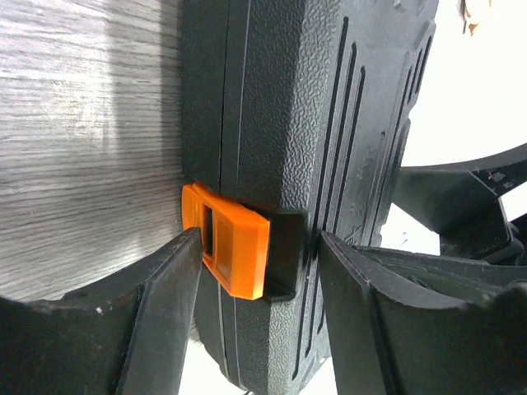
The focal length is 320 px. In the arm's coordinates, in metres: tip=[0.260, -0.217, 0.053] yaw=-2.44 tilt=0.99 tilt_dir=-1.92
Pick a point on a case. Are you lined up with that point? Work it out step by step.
Case: at (329, 123)
Where the gripper would land if lowered straight down: (258, 235)
Offset right in the picture ≈ 0.010 m
Offset up in the picture ≈ 0.054 m
Picture right, in the arm's axes = (cos(yaw), sin(yaw)) = (cos(-2.44), sin(-2.44)) = (-0.764, -0.645)
Picture up, in the arm's axes = (-sin(yaw), cos(yaw)) = (0.645, -0.764)
Move = offset right × picture right + offset up × picture up = 0.010 × (-0.764, -0.645) + 0.054 × (0.645, -0.764) = (0.027, -0.048) m
Target = tip + move = (0.260, -0.217) + (0.027, -0.048) = (0.287, -0.265) m
Distance to move = √(0.027² + (-0.048)²) = 0.055 m
Lined up (within 0.02 m)? 0.055 ≥ 0.02, so no
